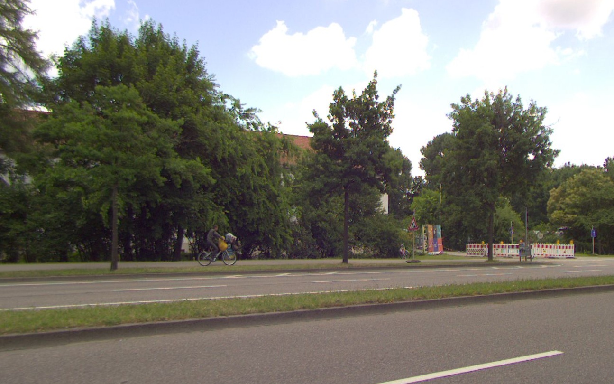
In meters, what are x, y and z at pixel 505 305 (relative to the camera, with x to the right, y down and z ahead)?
(3.68, 2.02, 8.32)

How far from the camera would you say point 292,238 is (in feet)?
101

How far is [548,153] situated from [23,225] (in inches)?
1138

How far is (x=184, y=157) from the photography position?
76.9 feet

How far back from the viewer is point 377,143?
22.2 meters

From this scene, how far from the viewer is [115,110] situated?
17.7m

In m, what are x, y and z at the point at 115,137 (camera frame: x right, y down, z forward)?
(-7.11, -1.92, 18.14)

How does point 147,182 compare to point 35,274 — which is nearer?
point 35,274

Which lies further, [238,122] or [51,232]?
[238,122]

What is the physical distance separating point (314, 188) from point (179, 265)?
6841 mm

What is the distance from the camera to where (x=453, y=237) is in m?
58.1

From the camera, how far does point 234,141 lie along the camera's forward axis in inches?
1086

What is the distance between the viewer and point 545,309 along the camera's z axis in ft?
26.2

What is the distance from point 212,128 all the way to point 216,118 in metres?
3.16

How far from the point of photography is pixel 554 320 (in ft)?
23.2

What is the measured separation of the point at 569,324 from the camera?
22.2ft

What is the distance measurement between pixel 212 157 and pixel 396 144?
11630mm

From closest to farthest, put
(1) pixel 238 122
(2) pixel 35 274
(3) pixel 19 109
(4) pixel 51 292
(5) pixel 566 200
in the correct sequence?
(4) pixel 51 292 < (2) pixel 35 274 < (1) pixel 238 122 < (3) pixel 19 109 < (5) pixel 566 200

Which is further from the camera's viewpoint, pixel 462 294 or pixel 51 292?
pixel 51 292

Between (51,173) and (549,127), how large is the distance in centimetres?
2478

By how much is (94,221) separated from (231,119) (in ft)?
29.7

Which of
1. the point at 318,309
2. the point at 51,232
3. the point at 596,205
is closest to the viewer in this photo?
the point at 318,309

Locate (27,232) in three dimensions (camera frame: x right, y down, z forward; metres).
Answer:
(-13.71, 1.95, 23.84)
